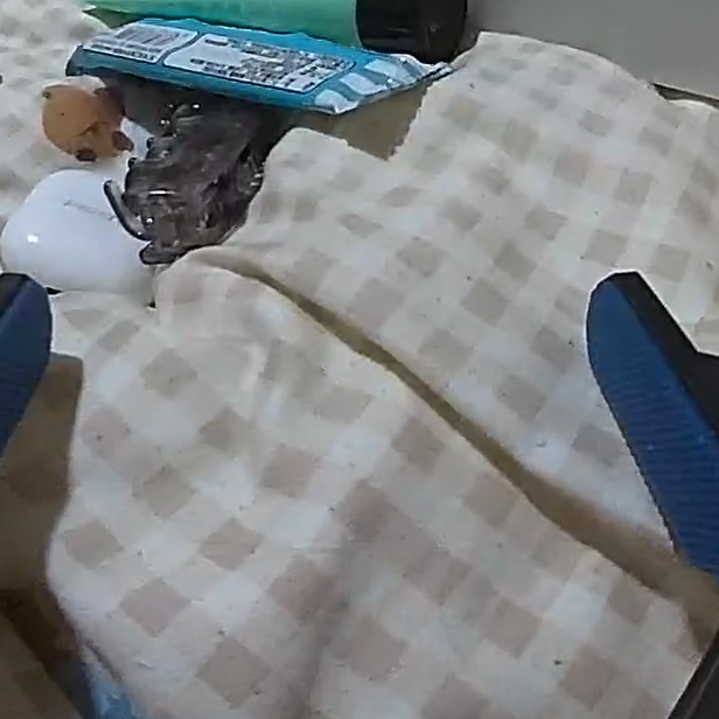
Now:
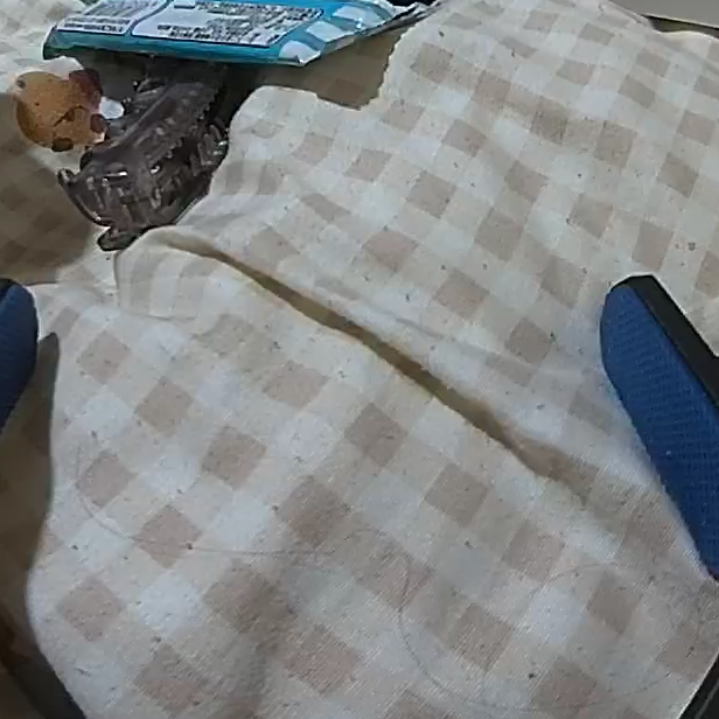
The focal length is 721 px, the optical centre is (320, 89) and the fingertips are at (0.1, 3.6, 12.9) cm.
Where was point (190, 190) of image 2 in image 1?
[230, 214]
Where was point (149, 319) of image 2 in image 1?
[201, 338]
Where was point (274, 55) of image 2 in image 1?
[310, 102]
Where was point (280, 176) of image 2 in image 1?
[319, 210]
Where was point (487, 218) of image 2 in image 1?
[511, 254]
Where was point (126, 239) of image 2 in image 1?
[170, 256]
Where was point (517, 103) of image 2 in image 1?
[541, 151]
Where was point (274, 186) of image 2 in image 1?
[315, 218]
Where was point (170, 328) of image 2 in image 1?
[223, 349]
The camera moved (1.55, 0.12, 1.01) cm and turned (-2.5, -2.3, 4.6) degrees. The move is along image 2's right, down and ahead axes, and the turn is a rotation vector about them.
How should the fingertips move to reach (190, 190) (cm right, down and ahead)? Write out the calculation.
Match in image 1: (230, 214)
Lens distortion: small
With the camera's turn undone = (230, 214) rotated by (2.5, 2.3, -4.6) degrees = (269, 187)
Shift in x = 269 - 190 = 79 px
Pixels from centre = 269 - 320 = -51 px
Depth = (focal length · move right - pixels from centre · move ahead) / shift = (721 · 1.55 - (-51) · 1.01) / 79 = (1117.55 - (-51.51)) / 79 = 1169.06 / 79 = 14.8 cm
Right of the camera = (x - centre x) · depth / focal length = (190 - 320) · 14.8 / 721 = -2.7 cm
Down from the camera = (y - centre y) · depth / focal length = (190 - 89) · 14.8 / 721 = 2.1 cm
Offset = (right, down, depth) - fingertips = (-2.7, 2.1, 14.8) - (0.1, 3.6, 12.9) = (-2.8, -1.5, 1.9) cm
Would closing now pinch that exact spot? no
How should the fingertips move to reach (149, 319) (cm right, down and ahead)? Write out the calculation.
Match in image 1: (201, 338)
Lens distortion: significant, but it mostly cancels in the depth
With the camera's turn undone = (201, 338) rotated by (2.5, 2.3, -4.6) degrees = (251, 309)
Shift in x = 251 - 149 = 102 px
Pixels from centre = 251 - 320 = -69 px
Depth = (focal length · move right - pixels from centre · move ahead) / shift = (721 · 1.55 - (-69) · 1.01) / 102 = (1117.55 - (-69.69)) / 102 = 1187.24 / 102 = 11.6 cm
Right of the camera ≈ -2.9 cm
Down from the camera ≈ 4.0 cm
Offset = (right, down, depth) - fingertips = (-2.9, 4.0, 11.6) - (0.1, 3.6, 12.9) = (-3.0, 0.4, -1.3) cm
Would closing now pinch that exact spot? maybe
